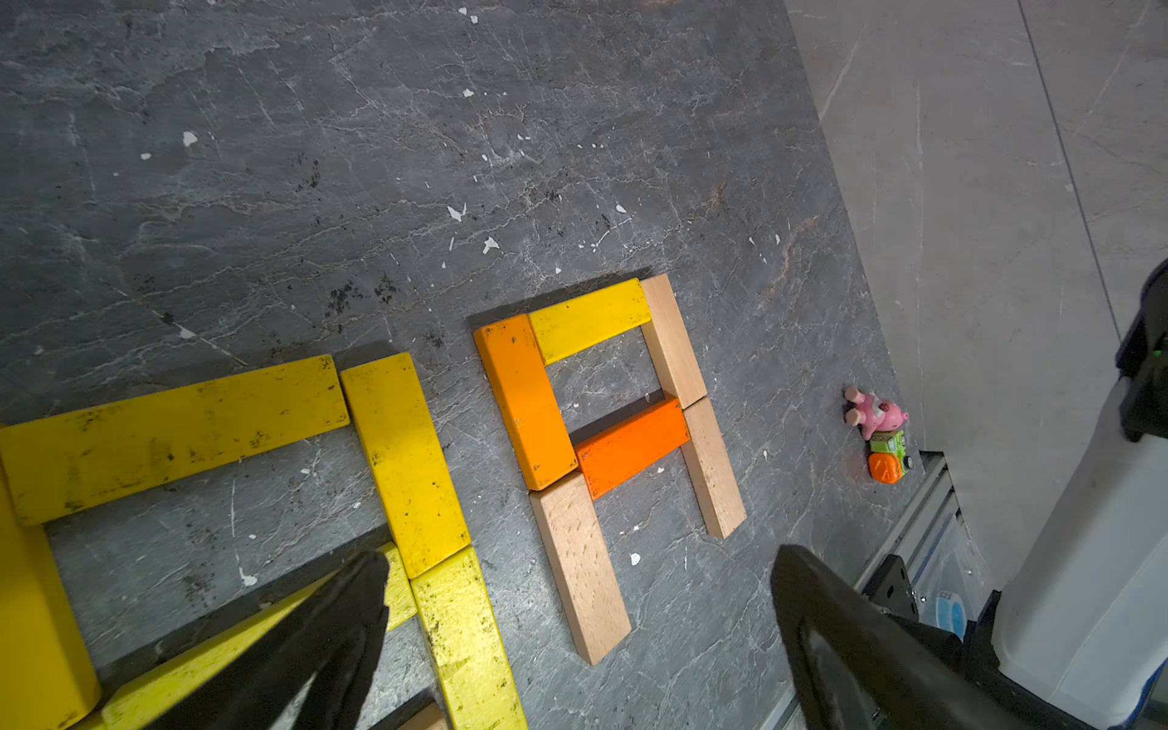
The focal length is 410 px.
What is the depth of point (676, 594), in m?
0.272
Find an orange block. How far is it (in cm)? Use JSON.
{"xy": [614, 454], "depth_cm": 24.6}
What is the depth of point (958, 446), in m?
0.546
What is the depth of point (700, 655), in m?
0.274
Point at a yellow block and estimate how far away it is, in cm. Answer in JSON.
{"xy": [196, 417], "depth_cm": 14.8}
